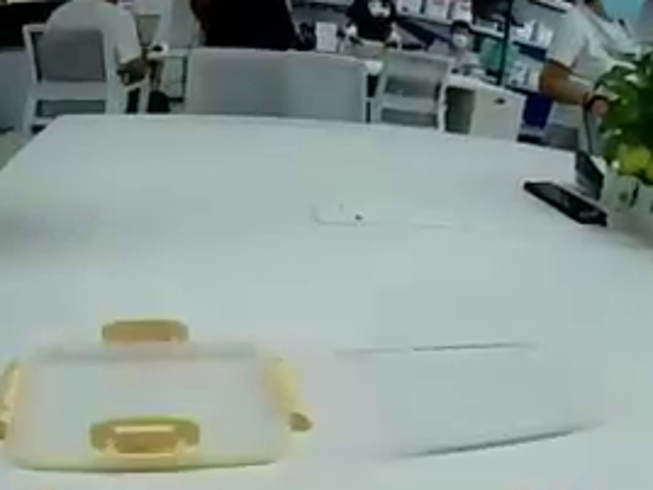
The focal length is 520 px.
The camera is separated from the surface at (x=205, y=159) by 0.794m.
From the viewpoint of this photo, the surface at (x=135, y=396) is 0.305m away.
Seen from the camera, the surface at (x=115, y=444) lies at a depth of 0.244m.
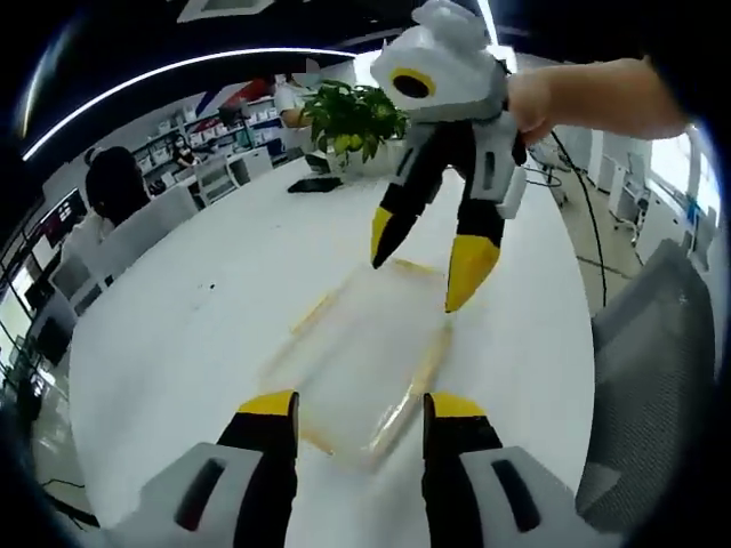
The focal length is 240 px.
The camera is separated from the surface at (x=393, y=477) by 0.149m.
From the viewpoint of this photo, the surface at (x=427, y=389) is 0.207m away.
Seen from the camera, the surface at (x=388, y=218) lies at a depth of 0.189m.
